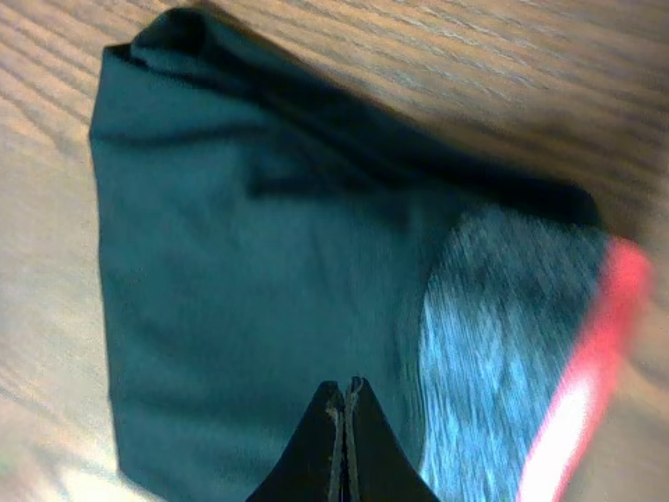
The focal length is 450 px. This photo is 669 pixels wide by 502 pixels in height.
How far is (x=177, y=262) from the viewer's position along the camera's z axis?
0.23 meters

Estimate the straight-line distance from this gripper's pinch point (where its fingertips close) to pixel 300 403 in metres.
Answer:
0.14

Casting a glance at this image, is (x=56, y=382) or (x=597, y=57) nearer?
(x=597, y=57)

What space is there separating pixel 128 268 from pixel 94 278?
3.2 cm

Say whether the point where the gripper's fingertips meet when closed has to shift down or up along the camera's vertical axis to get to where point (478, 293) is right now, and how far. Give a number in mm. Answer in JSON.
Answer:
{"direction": "up", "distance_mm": 19}

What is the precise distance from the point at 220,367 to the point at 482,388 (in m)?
0.13

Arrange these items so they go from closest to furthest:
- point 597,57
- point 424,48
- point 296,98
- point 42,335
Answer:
1. point 597,57
2. point 424,48
3. point 296,98
4. point 42,335

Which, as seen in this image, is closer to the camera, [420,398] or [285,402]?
[420,398]

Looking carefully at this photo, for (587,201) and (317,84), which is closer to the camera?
(587,201)

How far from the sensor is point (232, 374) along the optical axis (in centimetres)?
23.6

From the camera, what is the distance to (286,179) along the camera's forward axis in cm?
19.7

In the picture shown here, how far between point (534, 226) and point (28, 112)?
0.27 meters

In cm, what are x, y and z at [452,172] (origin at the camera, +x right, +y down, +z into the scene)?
(4.6, -3.1, 17.6)

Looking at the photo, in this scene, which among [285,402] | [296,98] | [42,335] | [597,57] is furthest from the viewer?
[42,335]

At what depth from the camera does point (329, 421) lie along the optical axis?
0.07 metres

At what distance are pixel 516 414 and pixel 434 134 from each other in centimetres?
11.1

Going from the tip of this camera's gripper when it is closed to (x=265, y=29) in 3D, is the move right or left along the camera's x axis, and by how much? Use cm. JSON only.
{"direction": "left", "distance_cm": 3.1}

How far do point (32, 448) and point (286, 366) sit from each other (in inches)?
9.10

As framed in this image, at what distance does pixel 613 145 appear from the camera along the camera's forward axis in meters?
0.15

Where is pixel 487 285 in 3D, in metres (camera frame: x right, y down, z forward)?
(0.055, 0.012, 0.161)

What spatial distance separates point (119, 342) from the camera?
263mm

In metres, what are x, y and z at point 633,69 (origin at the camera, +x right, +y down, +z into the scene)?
(0.101, -0.061, 0.148)

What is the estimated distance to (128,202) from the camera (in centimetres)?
23.6

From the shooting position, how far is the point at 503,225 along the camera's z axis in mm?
158

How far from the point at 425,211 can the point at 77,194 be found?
19.8 centimetres

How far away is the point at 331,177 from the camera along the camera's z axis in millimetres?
192

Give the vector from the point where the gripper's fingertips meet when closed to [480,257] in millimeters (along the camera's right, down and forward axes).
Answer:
(50, -32, 66)
